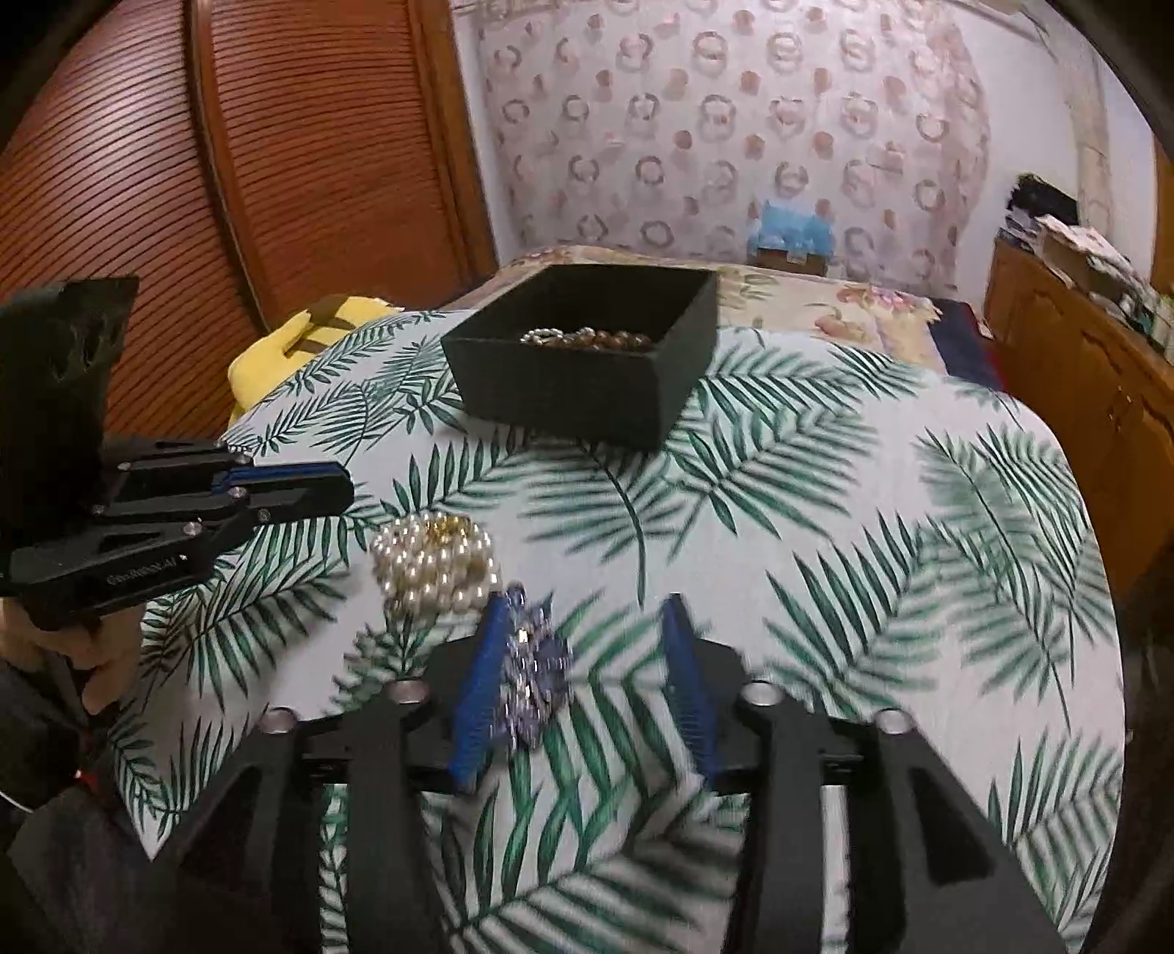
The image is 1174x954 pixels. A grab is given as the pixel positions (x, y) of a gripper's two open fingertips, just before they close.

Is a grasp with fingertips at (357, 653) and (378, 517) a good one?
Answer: No

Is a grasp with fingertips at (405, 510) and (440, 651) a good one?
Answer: Yes

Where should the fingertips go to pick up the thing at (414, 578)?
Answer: [[351, 580], [525, 550]]

